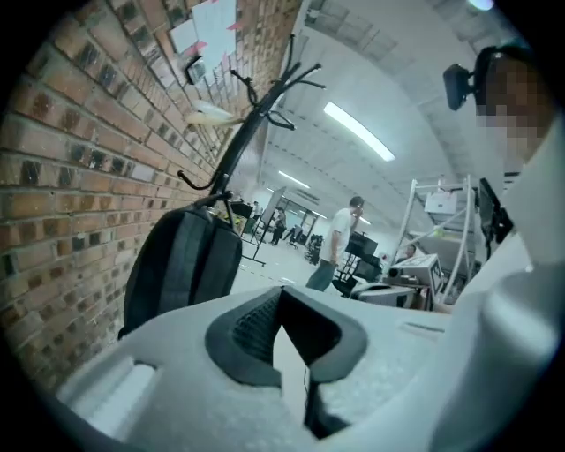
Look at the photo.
[request] How much further away from here is the spot at (379, 158) than the spot at (245, 107) in m?
[reply] 1.241
[request] Would the rack at (252, 124) be more than 0.2 meters from the camera in this shot?
[reply] yes
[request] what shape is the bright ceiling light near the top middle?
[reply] a long, thin rectangle
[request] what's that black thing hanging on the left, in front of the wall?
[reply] it's a black backpack.
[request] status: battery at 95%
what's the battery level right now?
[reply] the battery is at 95%.
[request] Between the backpack at (182, 265) and the rack at (252, 124), what's the distance in m?
[reply] 0.457
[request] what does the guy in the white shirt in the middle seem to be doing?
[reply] standing in the room
